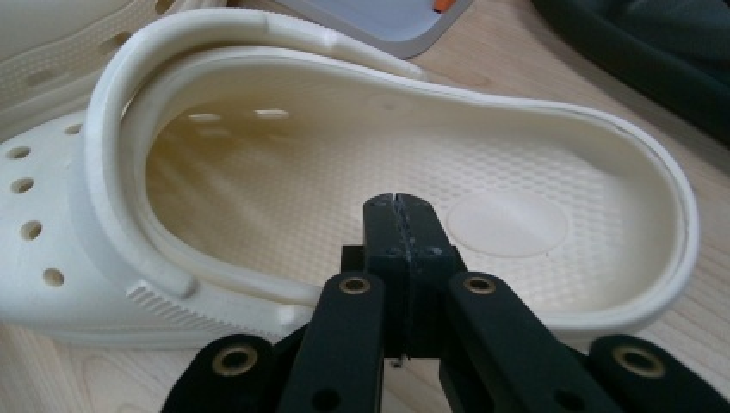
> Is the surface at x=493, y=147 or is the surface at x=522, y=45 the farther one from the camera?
surface at x=522, y=45
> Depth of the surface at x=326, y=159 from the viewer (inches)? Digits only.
6.2
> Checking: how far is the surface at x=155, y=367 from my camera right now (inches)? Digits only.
6.4
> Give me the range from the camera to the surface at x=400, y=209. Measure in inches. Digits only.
3.8
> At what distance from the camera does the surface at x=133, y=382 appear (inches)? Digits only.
6.4
